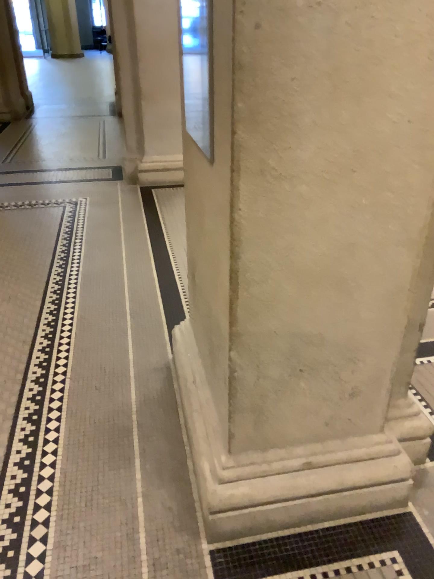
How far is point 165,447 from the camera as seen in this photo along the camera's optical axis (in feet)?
6.31

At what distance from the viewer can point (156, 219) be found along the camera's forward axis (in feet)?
13.5

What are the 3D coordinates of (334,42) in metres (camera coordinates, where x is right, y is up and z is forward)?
(0.25, 0.51, 1.01)

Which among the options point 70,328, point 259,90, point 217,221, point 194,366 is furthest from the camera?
point 70,328

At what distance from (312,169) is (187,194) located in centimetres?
75

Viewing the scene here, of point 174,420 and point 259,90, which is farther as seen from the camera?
point 174,420

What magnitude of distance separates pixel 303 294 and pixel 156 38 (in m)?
4.09

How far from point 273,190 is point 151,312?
181 cm

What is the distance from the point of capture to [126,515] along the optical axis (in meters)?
1.65

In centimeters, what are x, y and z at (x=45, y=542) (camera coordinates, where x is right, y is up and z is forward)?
(-57, -86, 157)

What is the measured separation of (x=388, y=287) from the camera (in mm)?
1361

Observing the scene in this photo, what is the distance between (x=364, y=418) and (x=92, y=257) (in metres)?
2.46

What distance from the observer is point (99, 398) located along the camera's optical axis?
2178 mm

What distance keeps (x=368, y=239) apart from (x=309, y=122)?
369 mm

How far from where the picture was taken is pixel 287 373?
143 centimetres

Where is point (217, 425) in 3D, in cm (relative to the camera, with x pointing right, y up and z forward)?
(0, -49, 162)

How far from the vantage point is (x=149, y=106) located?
16.0ft

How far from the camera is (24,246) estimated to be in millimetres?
3705

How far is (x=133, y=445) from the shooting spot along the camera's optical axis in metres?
1.92

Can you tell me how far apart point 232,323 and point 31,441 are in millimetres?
1156

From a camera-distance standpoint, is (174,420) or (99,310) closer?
(174,420)

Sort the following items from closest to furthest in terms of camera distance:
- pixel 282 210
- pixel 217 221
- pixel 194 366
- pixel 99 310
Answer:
pixel 282 210 < pixel 217 221 < pixel 194 366 < pixel 99 310

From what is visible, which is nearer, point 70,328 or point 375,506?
point 375,506
